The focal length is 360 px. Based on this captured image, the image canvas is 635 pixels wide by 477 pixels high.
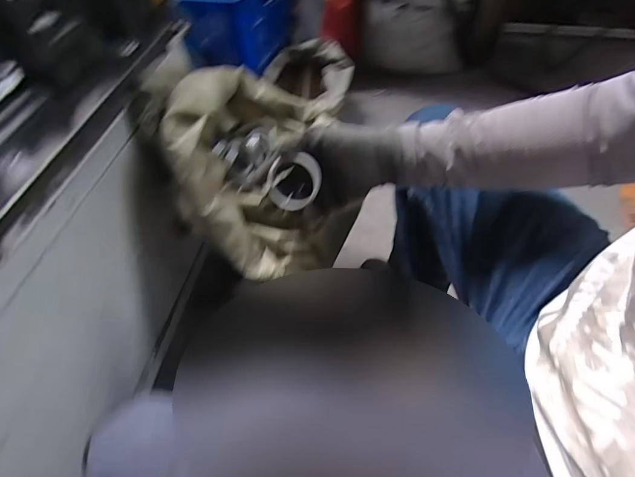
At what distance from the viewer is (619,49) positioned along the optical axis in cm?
129.2

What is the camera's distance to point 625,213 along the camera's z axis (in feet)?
2.19

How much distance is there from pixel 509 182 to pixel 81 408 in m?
0.79

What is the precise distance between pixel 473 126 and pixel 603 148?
121 millimetres

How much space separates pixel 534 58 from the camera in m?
1.38

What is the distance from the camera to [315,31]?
4.721 feet

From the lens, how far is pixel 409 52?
1.45 metres

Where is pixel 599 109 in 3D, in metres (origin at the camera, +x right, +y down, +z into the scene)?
(0.273, -0.125, 0.346)

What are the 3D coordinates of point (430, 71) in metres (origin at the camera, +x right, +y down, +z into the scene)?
(0.489, -0.723, 1.547)

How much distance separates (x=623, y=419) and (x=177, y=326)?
30.87 inches

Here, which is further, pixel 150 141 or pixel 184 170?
pixel 150 141

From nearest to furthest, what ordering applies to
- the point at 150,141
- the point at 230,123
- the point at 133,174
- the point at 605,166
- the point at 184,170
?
1. the point at 605,166
2. the point at 184,170
3. the point at 150,141
4. the point at 133,174
5. the point at 230,123

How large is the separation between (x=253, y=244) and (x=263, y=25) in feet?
3.35

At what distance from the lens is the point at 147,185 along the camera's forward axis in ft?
2.32

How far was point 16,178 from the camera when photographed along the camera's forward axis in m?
0.46

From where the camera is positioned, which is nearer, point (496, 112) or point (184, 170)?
point (496, 112)

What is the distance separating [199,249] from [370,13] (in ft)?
3.39

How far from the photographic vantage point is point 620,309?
0.28 m

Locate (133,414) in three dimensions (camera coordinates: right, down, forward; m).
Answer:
(-0.162, 0.155, 0.314)

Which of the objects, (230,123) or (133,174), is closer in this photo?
(133,174)

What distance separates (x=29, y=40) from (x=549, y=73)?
1647 millimetres

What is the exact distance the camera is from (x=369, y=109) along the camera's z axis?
1.47 m

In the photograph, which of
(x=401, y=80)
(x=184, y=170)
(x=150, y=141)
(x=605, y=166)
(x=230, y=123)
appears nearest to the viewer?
(x=605, y=166)
